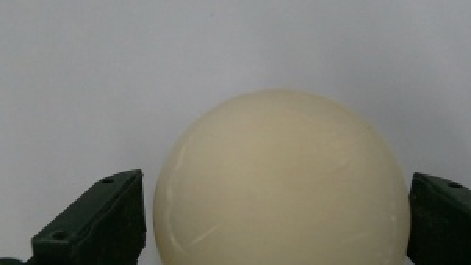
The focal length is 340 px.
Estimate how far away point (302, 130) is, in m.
0.084
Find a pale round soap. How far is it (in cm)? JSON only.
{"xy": [280, 206], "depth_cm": 7.9}
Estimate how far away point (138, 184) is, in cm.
8.6
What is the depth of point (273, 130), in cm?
8.5
